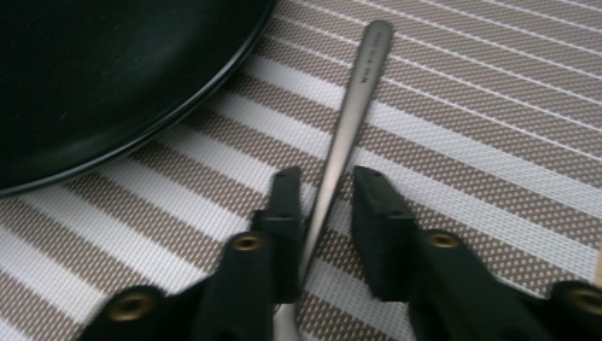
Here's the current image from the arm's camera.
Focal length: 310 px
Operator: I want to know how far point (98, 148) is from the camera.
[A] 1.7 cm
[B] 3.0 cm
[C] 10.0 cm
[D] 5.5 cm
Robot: [C] 10.0 cm
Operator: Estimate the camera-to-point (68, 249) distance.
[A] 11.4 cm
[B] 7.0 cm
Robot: [A] 11.4 cm
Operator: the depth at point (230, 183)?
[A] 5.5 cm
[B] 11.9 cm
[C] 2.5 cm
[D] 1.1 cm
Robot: [B] 11.9 cm
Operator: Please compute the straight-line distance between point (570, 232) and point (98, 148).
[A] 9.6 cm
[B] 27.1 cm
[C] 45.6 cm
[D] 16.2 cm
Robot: [D] 16.2 cm
